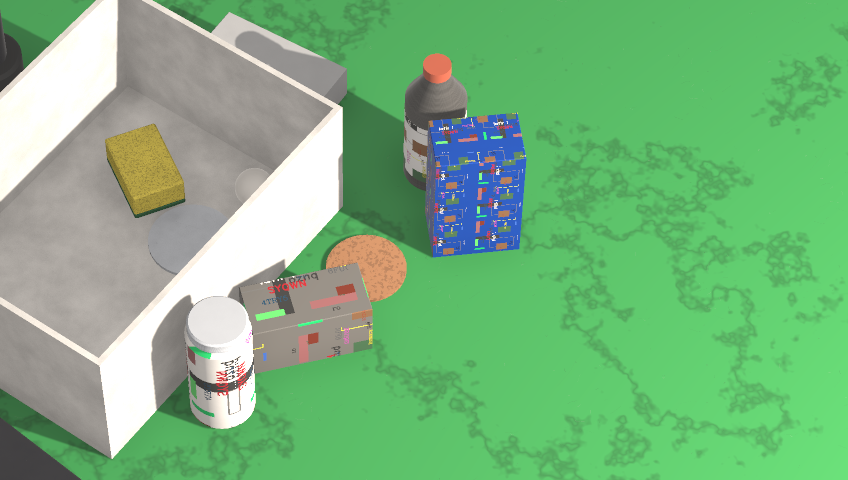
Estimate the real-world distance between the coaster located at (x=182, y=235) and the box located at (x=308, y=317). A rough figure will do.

Approximately 0.2 metres.

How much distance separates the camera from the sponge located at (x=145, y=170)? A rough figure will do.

Close to 3.0 metres.

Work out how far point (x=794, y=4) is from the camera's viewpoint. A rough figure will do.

Looks like 3.2 metres.

